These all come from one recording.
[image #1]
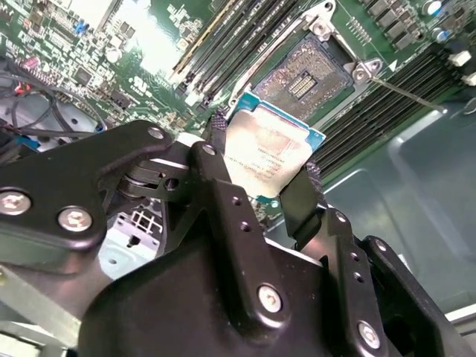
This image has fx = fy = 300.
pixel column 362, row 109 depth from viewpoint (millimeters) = 235
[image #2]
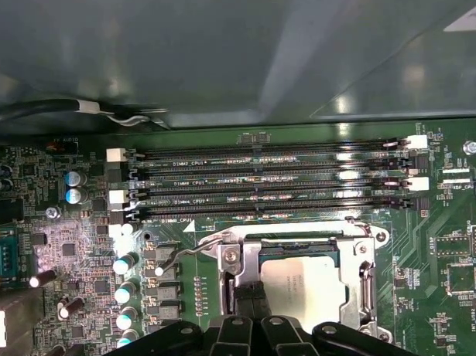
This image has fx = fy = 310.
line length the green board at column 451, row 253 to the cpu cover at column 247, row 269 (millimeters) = 114
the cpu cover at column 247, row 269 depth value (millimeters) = 159
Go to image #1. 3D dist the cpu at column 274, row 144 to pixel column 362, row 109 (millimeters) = 131
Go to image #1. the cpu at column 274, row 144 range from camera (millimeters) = 140
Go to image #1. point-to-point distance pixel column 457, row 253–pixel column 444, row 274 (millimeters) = 14
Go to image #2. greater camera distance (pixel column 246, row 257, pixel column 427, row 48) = pixel column 246, row 257
